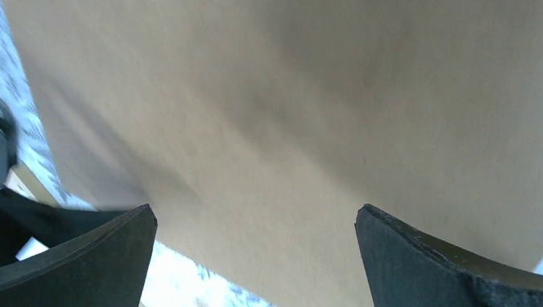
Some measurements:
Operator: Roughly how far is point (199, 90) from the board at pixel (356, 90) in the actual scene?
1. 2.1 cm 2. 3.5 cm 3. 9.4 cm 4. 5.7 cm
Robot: 3. 9.4 cm
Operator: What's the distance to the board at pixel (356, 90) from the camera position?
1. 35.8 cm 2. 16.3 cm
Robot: 2. 16.3 cm
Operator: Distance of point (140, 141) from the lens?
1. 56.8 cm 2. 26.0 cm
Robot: 2. 26.0 cm
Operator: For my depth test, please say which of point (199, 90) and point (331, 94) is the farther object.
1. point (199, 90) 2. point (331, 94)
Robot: 1. point (199, 90)
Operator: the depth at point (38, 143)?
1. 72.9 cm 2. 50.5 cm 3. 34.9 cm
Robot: 3. 34.9 cm
